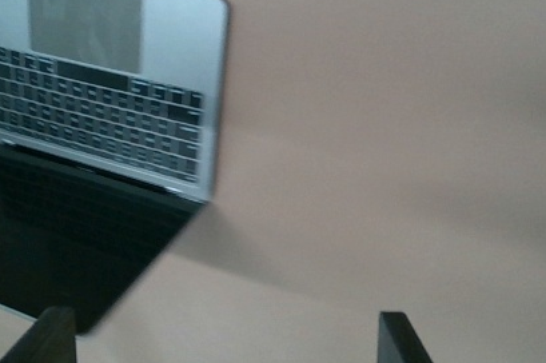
If the photo were rotated 360 degrees, which side would the keyboard @ (118, 118) end up on, left or right?
=> left
Sweeping sideways from the photo's centre, which direction gets you to the keyboard @ (118, 118) before you hit the edge, left or right?
=> left
Would an arrow drawn from the gripper pointing toward the laptop @ (52, 211) aim to the left or right?
=> left
